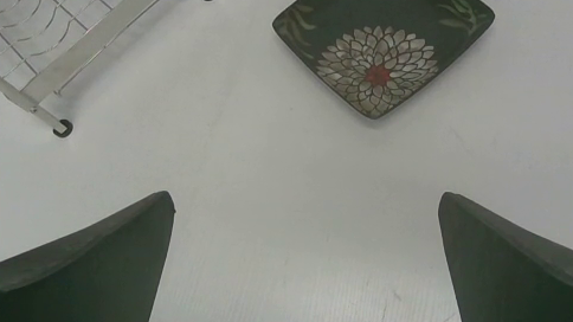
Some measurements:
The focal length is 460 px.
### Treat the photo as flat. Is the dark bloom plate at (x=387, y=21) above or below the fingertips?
above

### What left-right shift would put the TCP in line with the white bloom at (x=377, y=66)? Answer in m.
right: 0.082

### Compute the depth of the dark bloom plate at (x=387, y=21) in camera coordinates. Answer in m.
0.550

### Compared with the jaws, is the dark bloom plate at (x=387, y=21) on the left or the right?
right

